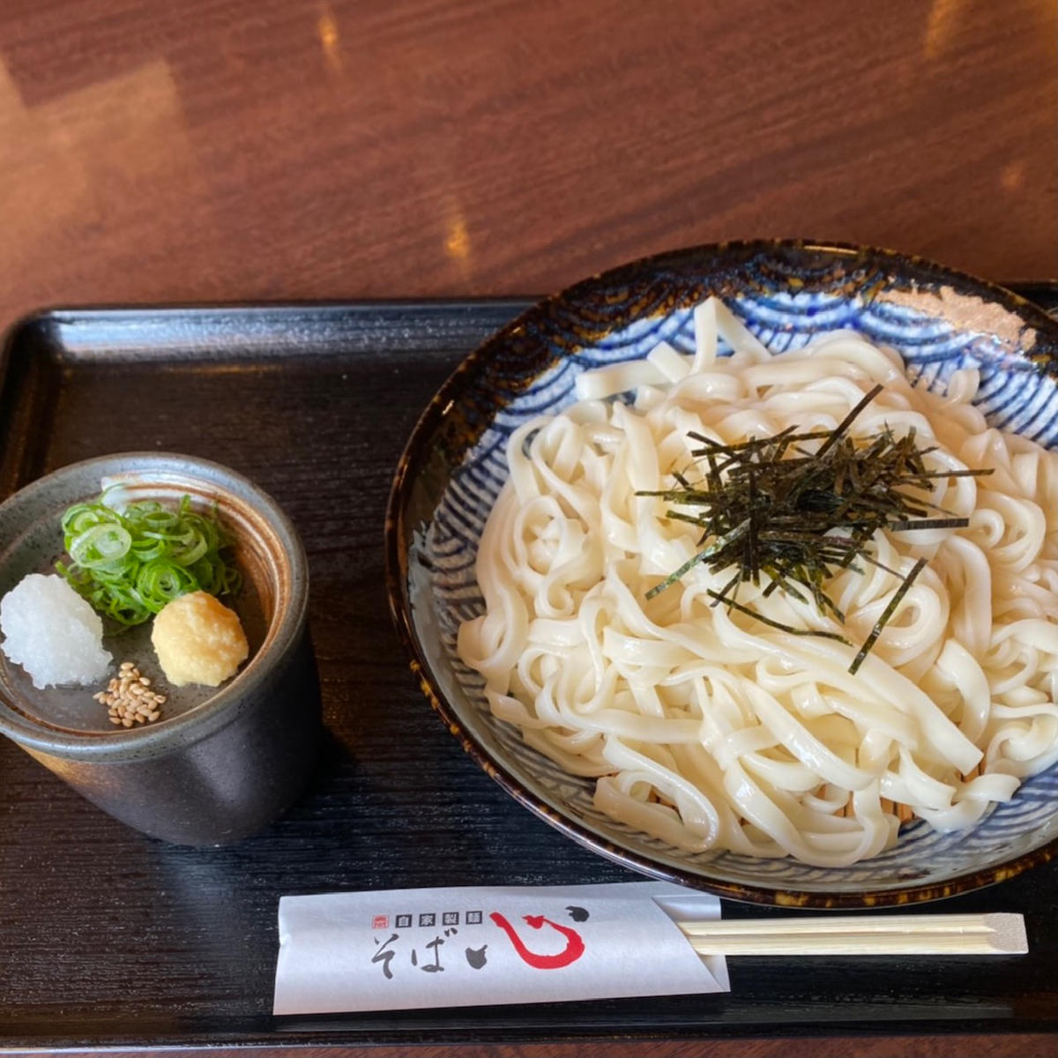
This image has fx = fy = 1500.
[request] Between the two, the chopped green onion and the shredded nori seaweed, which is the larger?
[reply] the shredded nori seaweed
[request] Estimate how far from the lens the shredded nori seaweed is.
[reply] 42.4 cm
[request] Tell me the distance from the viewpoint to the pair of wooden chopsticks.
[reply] 38.7 cm
